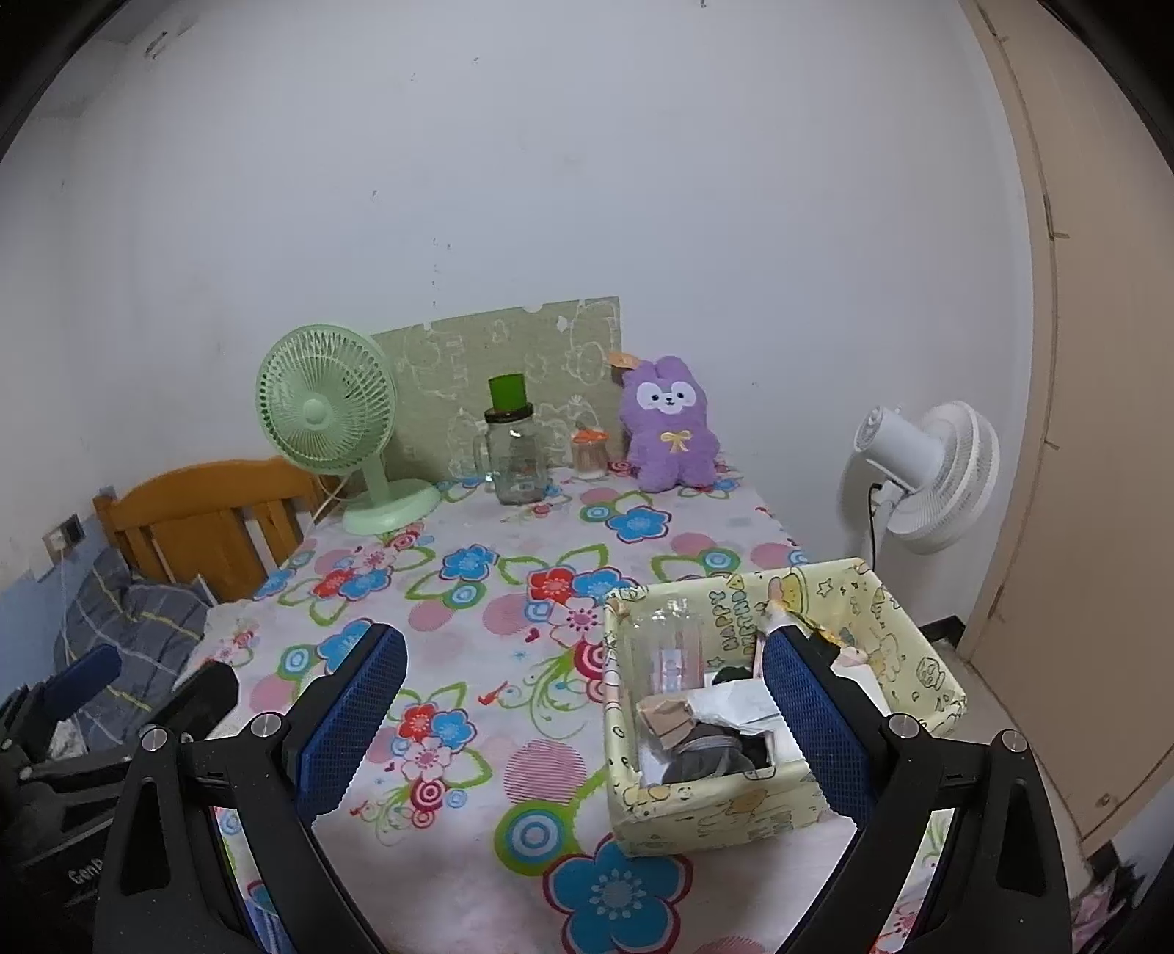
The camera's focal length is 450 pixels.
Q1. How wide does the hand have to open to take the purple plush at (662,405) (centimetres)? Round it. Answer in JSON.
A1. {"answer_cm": 12}

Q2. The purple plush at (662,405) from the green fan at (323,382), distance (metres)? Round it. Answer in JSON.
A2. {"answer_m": 0.47}

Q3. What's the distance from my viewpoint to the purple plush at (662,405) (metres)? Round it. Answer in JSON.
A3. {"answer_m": 0.65}

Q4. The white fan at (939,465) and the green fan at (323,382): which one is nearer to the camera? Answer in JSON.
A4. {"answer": "green fan"}

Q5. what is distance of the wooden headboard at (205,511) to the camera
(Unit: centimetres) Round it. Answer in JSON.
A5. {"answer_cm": 77}

